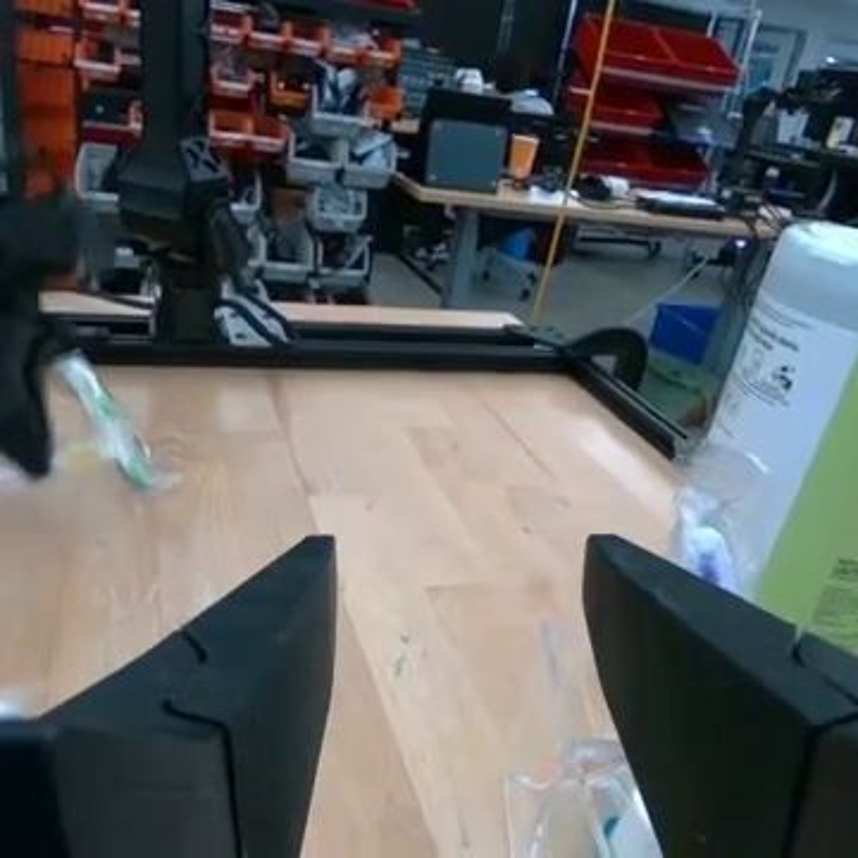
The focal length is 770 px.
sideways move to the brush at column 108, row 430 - 19.2 cm left.
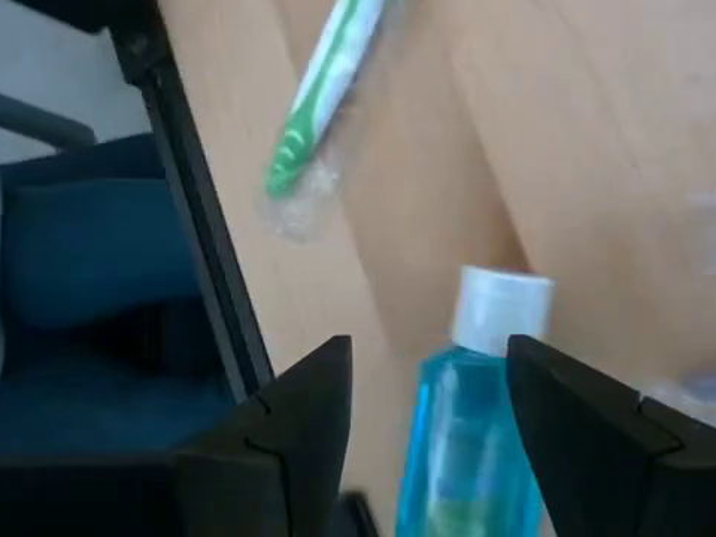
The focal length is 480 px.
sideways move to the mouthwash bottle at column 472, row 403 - 1.2 cm right.
